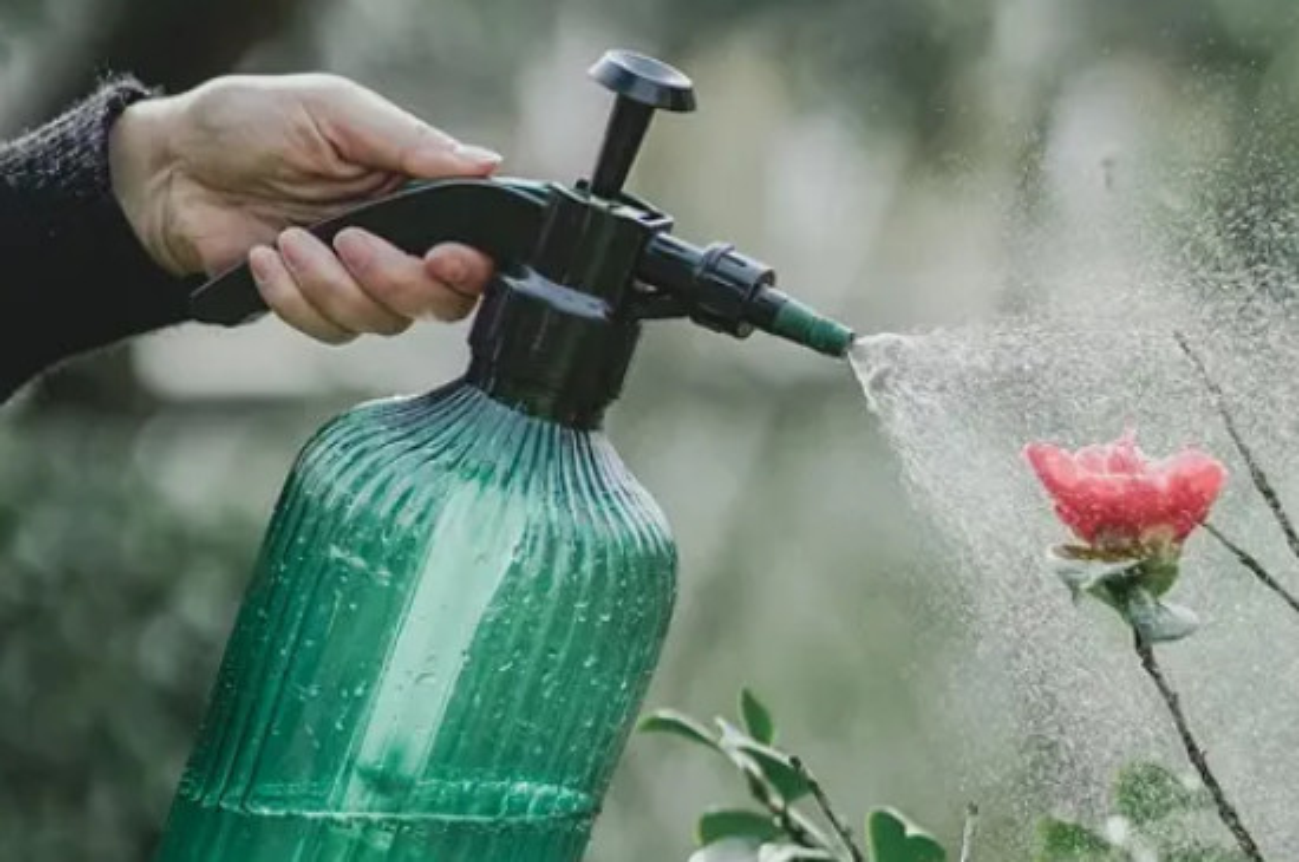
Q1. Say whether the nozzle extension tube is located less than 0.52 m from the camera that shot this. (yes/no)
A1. no

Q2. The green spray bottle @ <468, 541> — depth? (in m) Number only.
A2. 1.162

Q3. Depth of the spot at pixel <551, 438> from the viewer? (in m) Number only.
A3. 1.148

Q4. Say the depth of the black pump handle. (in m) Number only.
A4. 1.210

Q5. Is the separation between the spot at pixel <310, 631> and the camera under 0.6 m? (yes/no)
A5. no

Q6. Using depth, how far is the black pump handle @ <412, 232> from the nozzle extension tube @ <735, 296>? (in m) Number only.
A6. 0.130

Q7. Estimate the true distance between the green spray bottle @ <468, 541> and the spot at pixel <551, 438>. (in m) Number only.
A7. 0.042

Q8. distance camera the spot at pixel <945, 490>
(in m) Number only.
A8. 1.222

